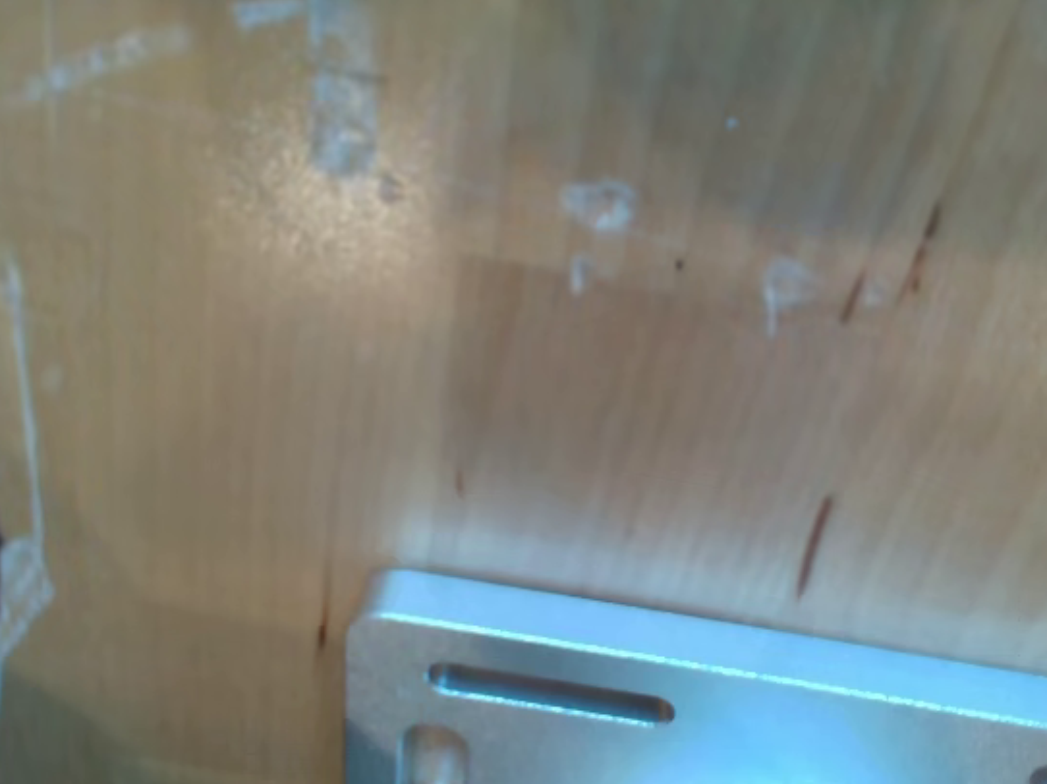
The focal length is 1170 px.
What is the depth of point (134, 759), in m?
0.184
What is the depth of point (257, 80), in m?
0.113
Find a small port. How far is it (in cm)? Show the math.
Pixel: (495, 686)
Edges: (427, 676), (673, 714)
Size in pixels = sqrt((673 - 427)^2 + (714 - 676)^2) = 249 px
True size: about 3.3 cm
Distance from the camera = focal length * true size / size in pixels = 1170 * 3.3 / 249 = 15.5 cm
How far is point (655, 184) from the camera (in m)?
0.116
